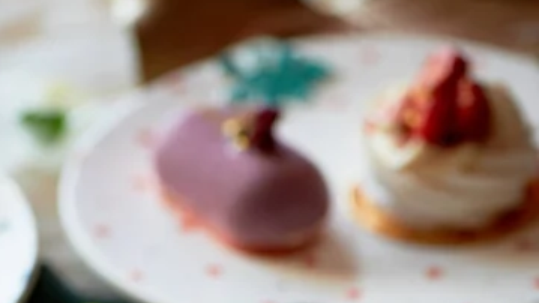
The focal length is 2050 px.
camera to the surface at <475, 168> distance pls 86.2cm
camera to the surface at <314, 228> distance pls 87.1cm
camera to the red strawberry piece @ <473, 113> distance pls 86.1cm
